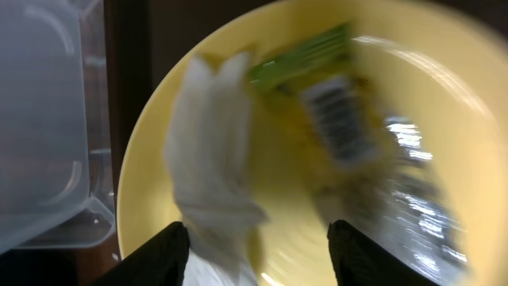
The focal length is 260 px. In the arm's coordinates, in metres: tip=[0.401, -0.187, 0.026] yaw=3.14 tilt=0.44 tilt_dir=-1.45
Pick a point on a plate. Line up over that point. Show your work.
Plate: at (468, 119)
Spot straight below the gripper: (256, 217)
Offset right in the picture ~ 0.089 m
Offset up in the picture ~ 0.045 m
Picture right, in the arm's axes = (cos(yaw), sin(yaw)) = (cos(3.14), sin(3.14)) = (-1.000, 0.002)
Picture up, in the arm's axes = (-sin(yaw), cos(yaw)) = (-0.002, -1.000)
Move = offset right * picture right + offset up * picture up = 0.089 * (-1.000, 0.002) + 0.045 * (-0.002, -1.000) = (-0.089, -0.045) m
Target = tip + move = (0.401, -0.187) + (-0.089, -0.045) = (0.312, -0.232) m
Distance to move = sqrt((-0.089)**2 + (-0.045)**2) = 0.100 m
Already lined up (within 0.02 m)? 0.100 >= 0.02, so no
